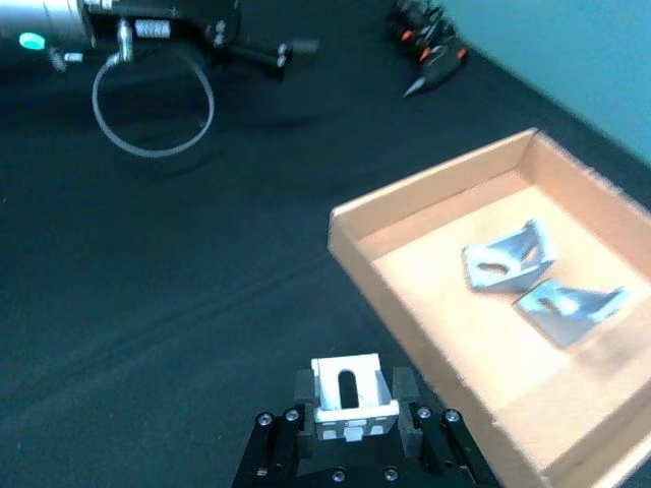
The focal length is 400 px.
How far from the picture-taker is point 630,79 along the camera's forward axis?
60.3 cm

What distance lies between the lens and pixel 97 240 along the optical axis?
284mm

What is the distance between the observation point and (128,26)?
10.03 inches

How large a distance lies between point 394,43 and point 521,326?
0.380 m

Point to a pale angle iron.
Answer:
(351, 393)

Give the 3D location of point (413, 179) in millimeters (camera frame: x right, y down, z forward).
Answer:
(64, -47, 288)

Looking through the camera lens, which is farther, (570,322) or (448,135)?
(448,135)

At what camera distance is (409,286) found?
278 millimetres

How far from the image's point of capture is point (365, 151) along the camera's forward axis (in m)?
0.364

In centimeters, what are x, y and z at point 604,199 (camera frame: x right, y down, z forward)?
(21.4, -3.5, 30.4)

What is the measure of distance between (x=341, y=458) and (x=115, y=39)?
0.301 m

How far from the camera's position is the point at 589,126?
16.20 inches

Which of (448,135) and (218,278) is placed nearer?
(218,278)

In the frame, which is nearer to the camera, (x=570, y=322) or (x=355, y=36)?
(x=570, y=322)

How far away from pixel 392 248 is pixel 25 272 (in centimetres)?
25.2

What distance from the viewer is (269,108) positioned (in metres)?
0.392

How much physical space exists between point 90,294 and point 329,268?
0.159 meters

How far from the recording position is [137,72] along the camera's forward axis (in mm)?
406
